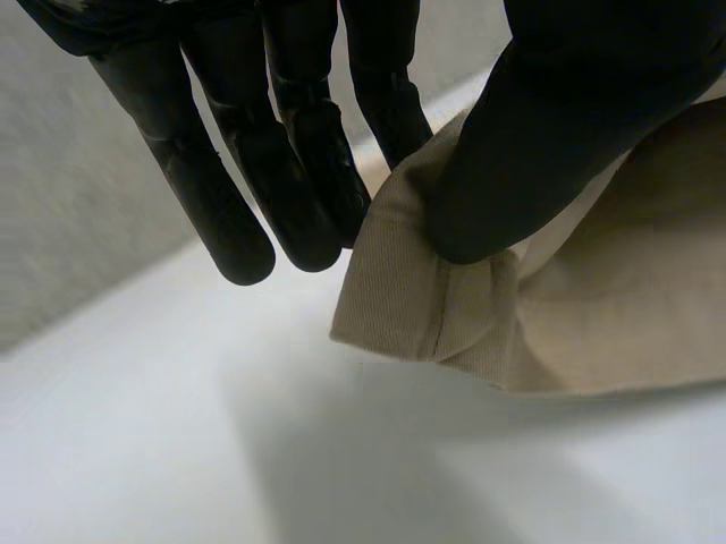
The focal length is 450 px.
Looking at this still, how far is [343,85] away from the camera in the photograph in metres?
0.595

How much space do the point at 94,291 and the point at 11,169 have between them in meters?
0.149

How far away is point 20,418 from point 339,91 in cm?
50.1

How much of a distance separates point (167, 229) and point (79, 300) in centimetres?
12.5

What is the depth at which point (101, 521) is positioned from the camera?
11.28 inches

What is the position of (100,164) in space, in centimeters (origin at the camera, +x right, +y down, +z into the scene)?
(-28.9, -12.2, 48.3)

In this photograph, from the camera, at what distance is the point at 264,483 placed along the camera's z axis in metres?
0.279

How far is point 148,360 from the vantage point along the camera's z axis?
0.396 metres

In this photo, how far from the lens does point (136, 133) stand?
1.618 feet

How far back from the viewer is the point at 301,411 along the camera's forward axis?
1.017 feet

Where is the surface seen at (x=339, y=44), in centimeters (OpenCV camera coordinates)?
(-3.2, -30.2, 57.7)

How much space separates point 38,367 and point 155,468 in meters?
0.217

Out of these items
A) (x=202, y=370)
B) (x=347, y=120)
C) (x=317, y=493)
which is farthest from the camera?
(x=347, y=120)

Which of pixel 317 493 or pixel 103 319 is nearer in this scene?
pixel 317 493

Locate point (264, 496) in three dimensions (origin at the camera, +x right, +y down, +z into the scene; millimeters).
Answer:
(-61, 136, 272)

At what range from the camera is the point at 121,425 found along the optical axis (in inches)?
13.63

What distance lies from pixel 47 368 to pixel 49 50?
0.315 metres

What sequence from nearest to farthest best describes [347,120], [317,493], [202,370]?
[317,493] → [202,370] → [347,120]

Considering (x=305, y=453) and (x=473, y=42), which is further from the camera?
(x=473, y=42)

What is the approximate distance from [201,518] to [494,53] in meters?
0.730

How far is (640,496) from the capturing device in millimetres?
205

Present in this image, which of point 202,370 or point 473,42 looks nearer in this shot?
point 202,370

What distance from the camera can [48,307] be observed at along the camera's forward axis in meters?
0.492
